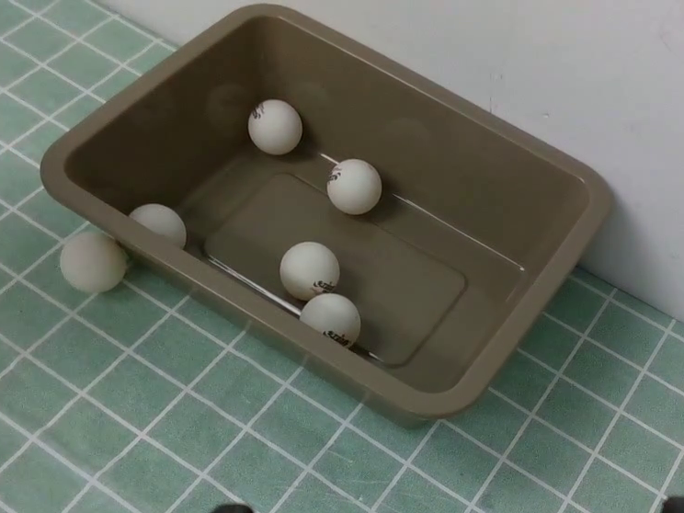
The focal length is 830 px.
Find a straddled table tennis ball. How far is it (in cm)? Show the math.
Position in the image: (310, 269)
Edges: (282, 280), (335, 259)
Size in the image = sqrt((335 - 282)^2 + (280 - 259)^2) = 57 px
True size: about 3.9 cm
Depth = focal length * true size / size in the image = 830 * 3.9 / 57 = 56.8 cm
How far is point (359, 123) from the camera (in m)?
0.622
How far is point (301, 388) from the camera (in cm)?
54.4
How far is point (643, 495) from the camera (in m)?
0.536
